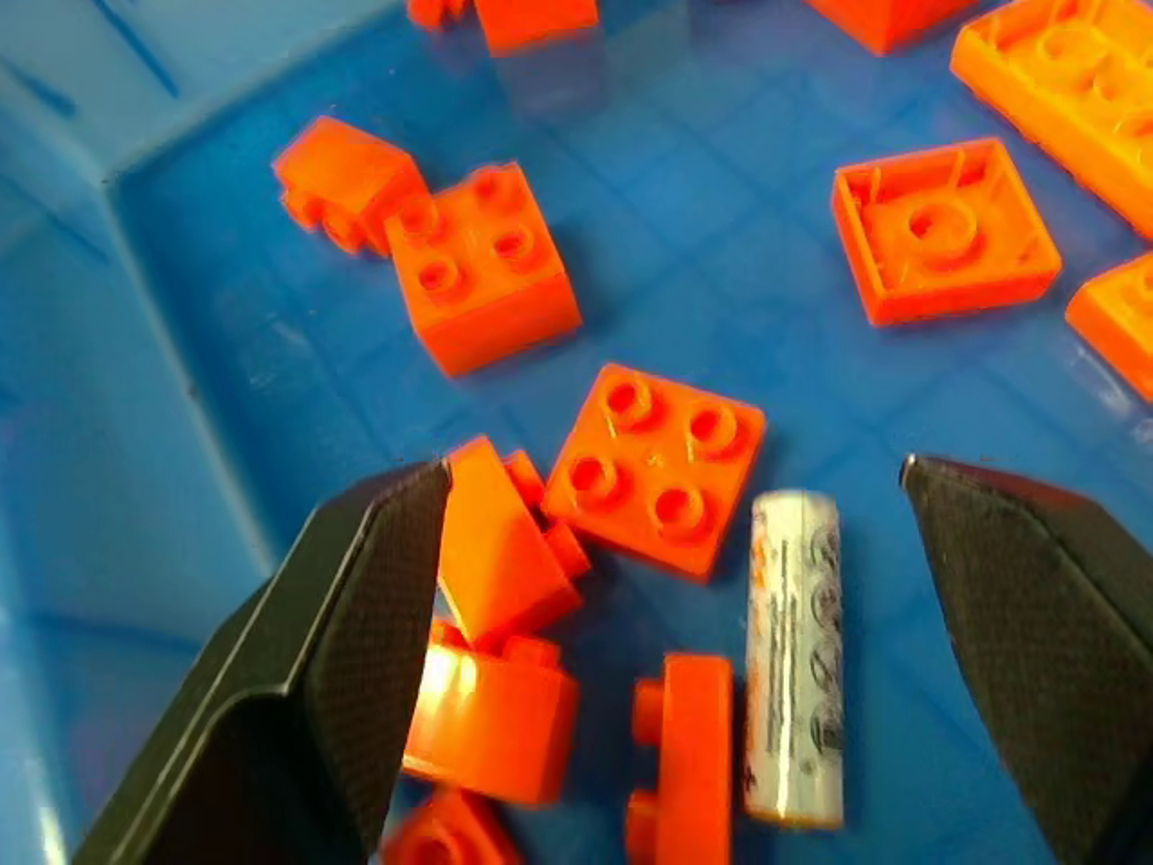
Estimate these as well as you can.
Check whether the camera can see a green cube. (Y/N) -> N
